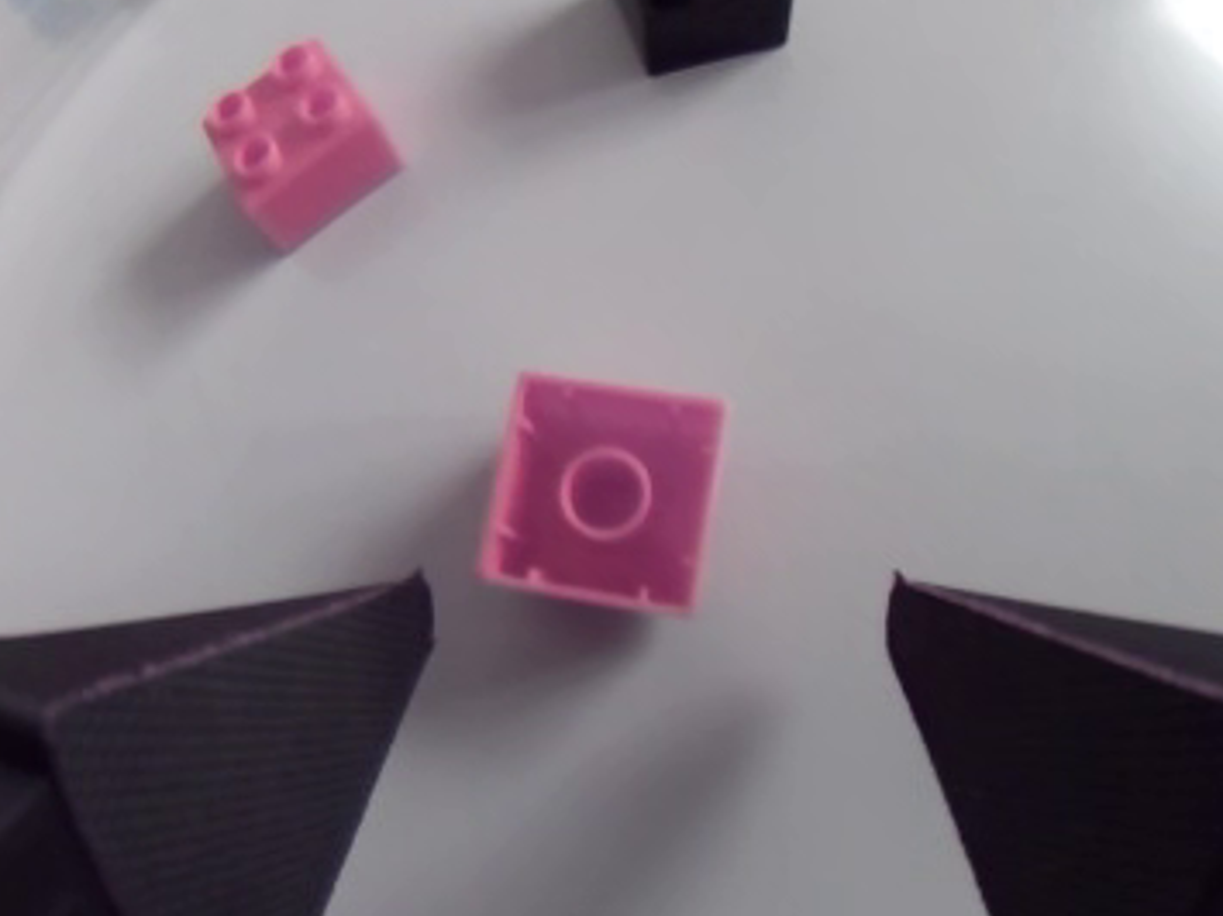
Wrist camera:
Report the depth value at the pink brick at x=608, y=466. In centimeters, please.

11.4

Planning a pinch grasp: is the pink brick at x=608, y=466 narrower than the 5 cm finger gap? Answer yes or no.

Yes.

